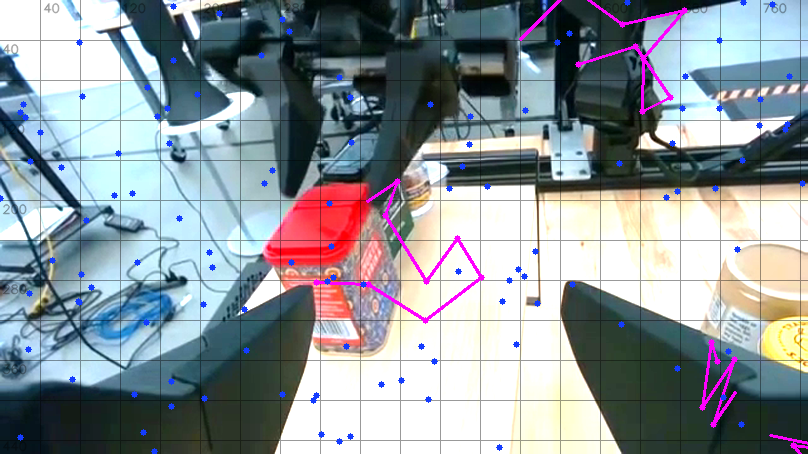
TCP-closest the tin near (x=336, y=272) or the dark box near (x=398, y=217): the tin
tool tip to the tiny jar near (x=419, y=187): 233 millimetres
